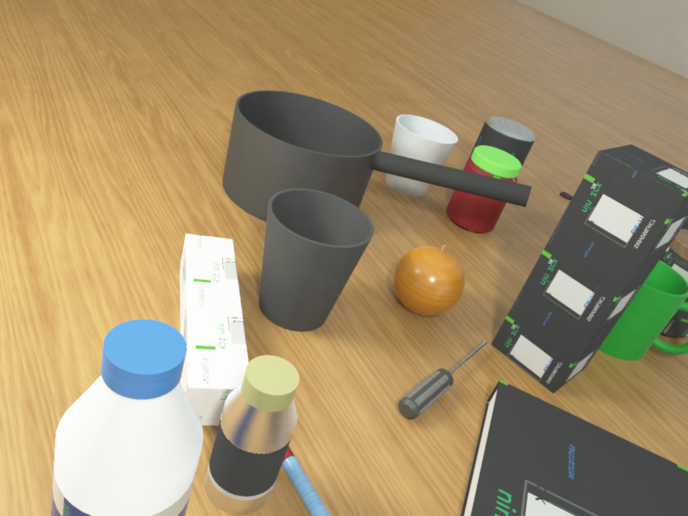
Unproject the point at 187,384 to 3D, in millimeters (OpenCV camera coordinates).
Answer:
(-102, 82, 391)

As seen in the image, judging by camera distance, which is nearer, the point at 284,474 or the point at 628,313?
the point at 284,474

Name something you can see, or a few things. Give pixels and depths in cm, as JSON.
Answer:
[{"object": "jar", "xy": [477, 207], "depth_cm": 75.6}, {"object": "box", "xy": [594, 263], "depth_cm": 49.7}]

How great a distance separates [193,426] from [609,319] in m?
0.406

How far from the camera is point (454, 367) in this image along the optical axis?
0.522 meters

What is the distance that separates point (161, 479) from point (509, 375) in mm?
389

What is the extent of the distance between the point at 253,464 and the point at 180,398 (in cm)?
11.4

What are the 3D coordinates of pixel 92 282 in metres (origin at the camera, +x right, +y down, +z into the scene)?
(-0.206, 0.020, 0.494)

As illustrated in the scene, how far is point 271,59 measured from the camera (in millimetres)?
1168

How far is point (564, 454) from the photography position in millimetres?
448

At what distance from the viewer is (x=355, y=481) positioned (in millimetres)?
406

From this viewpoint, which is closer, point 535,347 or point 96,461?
point 96,461

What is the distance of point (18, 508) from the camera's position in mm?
328

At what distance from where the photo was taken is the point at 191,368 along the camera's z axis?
39.7 centimetres

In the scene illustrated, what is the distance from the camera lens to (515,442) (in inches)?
17.46

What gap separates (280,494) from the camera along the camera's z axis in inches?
15.01

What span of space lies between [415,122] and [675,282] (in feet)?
1.269

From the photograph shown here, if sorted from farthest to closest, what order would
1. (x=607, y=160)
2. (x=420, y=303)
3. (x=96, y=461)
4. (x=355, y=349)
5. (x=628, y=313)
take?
1. (x=628, y=313)
2. (x=420, y=303)
3. (x=355, y=349)
4. (x=607, y=160)
5. (x=96, y=461)
